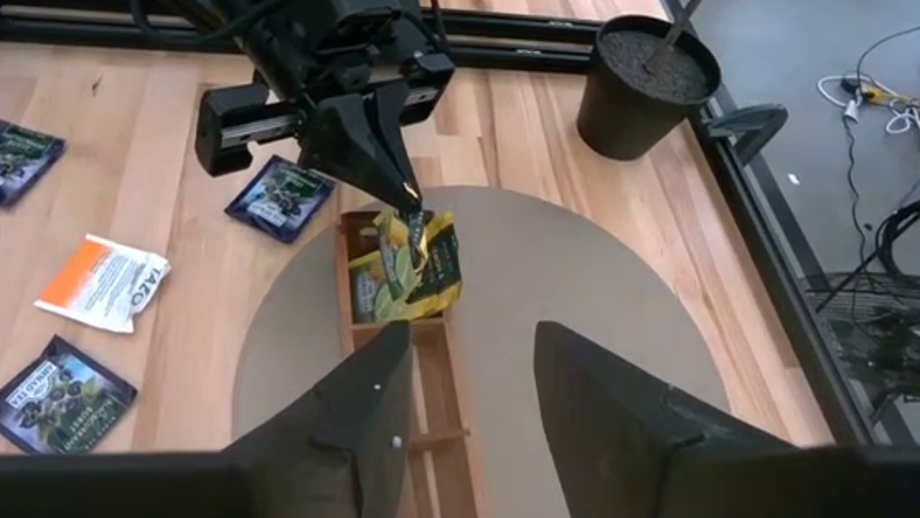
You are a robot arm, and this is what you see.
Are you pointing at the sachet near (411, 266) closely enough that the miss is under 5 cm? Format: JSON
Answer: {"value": false}
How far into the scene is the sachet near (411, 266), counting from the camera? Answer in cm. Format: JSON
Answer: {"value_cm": 35.9}
